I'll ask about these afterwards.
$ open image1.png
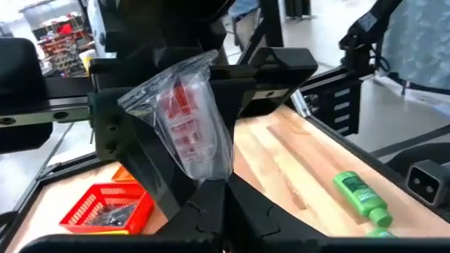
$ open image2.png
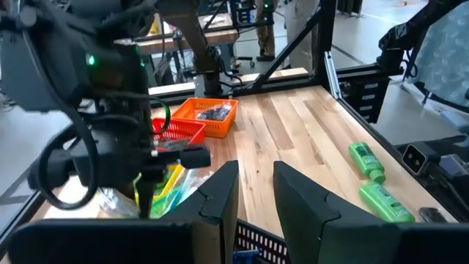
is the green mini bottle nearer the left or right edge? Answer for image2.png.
right
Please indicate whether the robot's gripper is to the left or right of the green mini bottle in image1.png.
left
